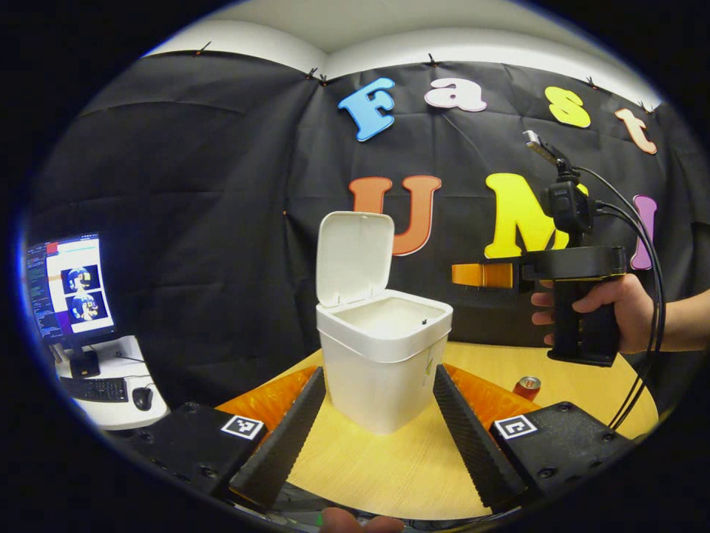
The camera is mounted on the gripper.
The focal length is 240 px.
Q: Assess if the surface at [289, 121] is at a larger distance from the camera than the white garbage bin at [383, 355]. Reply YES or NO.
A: YES.
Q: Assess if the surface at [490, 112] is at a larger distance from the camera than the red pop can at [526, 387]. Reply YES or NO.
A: YES.
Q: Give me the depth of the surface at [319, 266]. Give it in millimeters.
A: 389mm.
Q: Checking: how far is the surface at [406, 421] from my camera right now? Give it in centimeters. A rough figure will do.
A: 37cm.
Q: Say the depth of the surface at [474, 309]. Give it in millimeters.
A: 644mm.
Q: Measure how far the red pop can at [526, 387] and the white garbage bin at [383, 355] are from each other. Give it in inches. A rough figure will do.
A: 13in.
